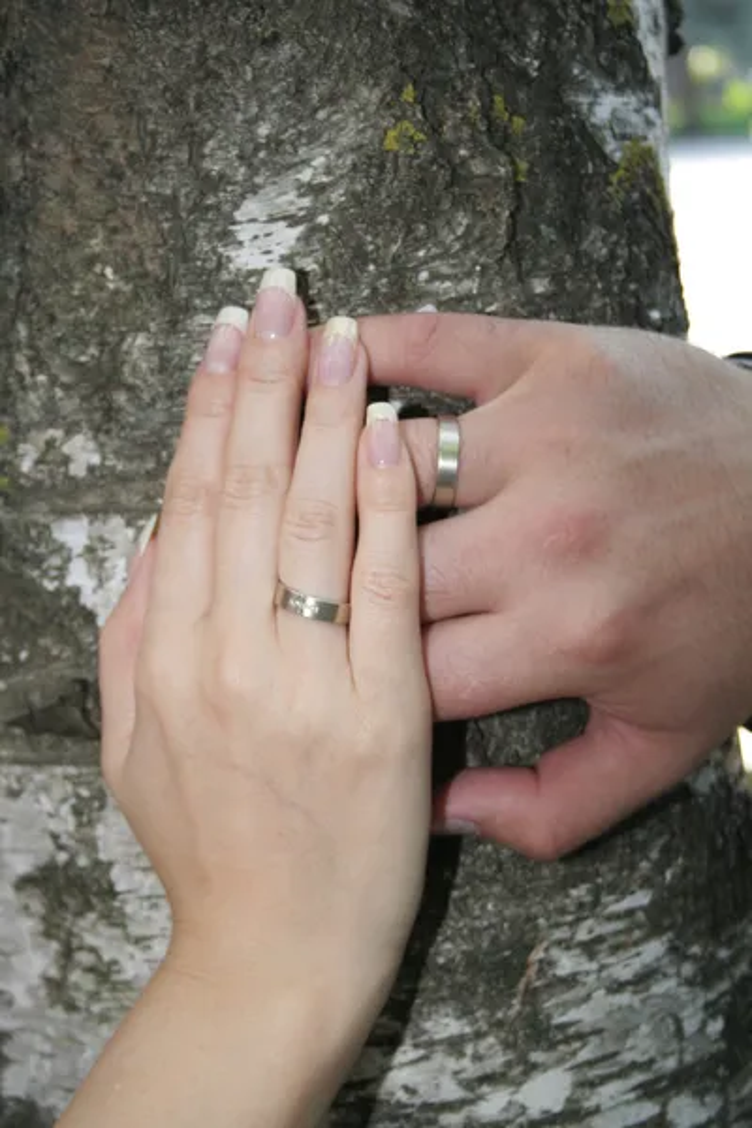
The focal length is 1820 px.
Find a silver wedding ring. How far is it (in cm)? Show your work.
Location: (446, 463)
Opposite edges: (444, 508), (450, 416)
Apparent size = sqrt((450 - 444)**2 + (508 - 416)**2) = 92 px
Physical size ~ 2.1 cm
Depth = focal length * physical size / apparent size = 1820 * 2.1 / 92 = 41.5 cm
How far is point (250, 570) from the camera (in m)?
0.41
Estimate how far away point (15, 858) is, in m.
0.47
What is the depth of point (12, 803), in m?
0.46
